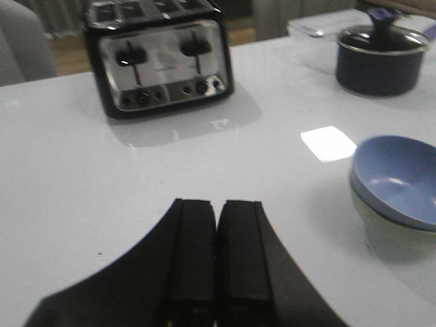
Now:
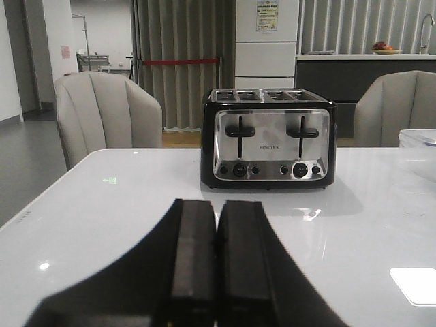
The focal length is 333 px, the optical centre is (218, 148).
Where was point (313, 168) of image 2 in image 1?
[214, 83]
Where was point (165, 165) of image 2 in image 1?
[62, 101]
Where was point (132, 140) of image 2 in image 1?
[18, 64]
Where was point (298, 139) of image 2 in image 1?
[193, 57]
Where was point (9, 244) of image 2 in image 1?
out of view
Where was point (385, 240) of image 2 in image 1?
[279, 142]
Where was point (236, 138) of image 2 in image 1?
[130, 67]
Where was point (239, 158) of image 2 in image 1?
[138, 85]
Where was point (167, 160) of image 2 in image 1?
[62, 93]
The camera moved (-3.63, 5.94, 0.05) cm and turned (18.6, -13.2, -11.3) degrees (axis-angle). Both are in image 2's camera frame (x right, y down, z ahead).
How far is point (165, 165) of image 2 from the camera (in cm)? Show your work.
Same point in image 1: (62, 101)
Lens distortion: small
Without the rotation = (62, 101) rotated by (-18.6, 13.2, 11.3) degrees = (149, 189)
Parallax in y = 189 - 165 = 24 px
Pixels from centre = 189 - 148 = 41 px
Depth = (focal length * move down - pixels from centre * move ahead) / parallax = (333 * 5.94 - 41 * 0.05) / 24 = (1978.02 - 2.05) / 24 = 1975.97 / 24 = 82.3 cm
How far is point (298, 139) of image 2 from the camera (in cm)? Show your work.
Same point in image 1: (193, 57)
Lens distortion: small
Without the rotation = (193, 57) rotated by (-18.6, 13.2, 11.3) degrees = (277, 171)
Parallax in y = 171 - 139 = 32 px
Pixels from centre = 171 - 148 = 23 px
Depth = (focal length * move down - pixels from centre * move ahead) / parallax = (333 * 5.94 - 23 * 0.05) / 32 = (1978.02 - 1.15) / 32 = 1976.87 / 32 = 61.8 cm
